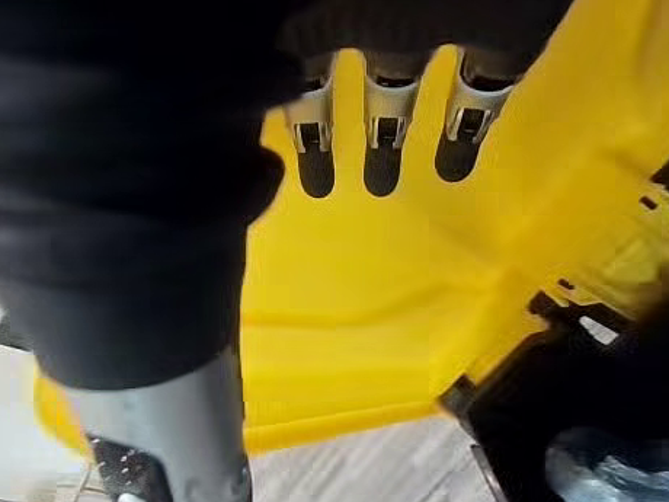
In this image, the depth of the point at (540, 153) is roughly 10 inches.
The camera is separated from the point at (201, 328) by 2 inches.
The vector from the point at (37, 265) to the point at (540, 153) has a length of 11 inches.
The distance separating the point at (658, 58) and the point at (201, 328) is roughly 12 inches.
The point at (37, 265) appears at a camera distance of 2 inches.
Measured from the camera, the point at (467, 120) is 5 inches away.
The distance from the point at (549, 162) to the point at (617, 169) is 2 inches.
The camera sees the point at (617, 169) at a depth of 11 inches.
